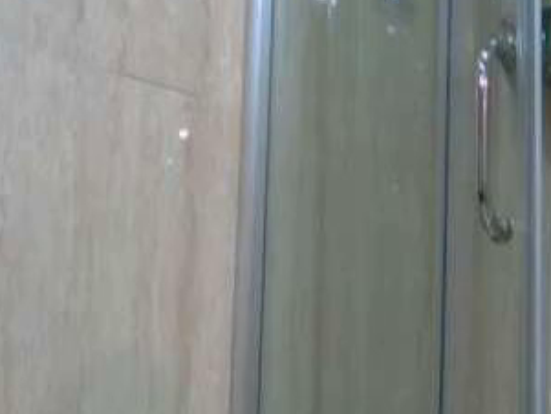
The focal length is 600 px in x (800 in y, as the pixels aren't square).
Relative to the camera, point (35, 30) sits at a depth of 32.7 in.
The scene depth at point (97, 79) is 34.4 in.
Point (15, 292) lies at roughly 30.8 in from the camera.
From the viewpoint of this photo, point (227, 196) is 38.4 in away.
The 3D distance between point (489, 389) and point (15, 292) comes to 23.5 in.
Measured in 3D, the distance from point (74, 154) to point (227, 196) is 9.8 in.
From where the picture was taken, point (489, 389) is about 24.3 in away.
Measured from the camera, the closer of point (74, 154) and point (489, 33) is point (489, 33).
